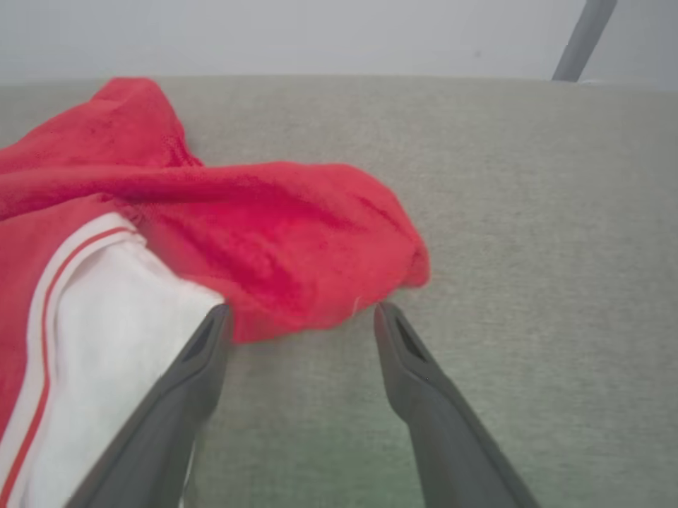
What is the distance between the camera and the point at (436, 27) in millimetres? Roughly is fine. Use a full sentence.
Looking through the camera, the point at (436, 27) is about 467 millimeters away.
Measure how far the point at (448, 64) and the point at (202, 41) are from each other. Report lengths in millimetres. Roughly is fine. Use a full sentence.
The straight-line distance between the point at (448, 64) and the point at (202, 41) is 350 millimeters.
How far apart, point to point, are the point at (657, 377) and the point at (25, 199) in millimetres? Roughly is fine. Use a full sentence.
distance from the point at (657, 377) to the point at (25, 199) is roughly 303 millimeters
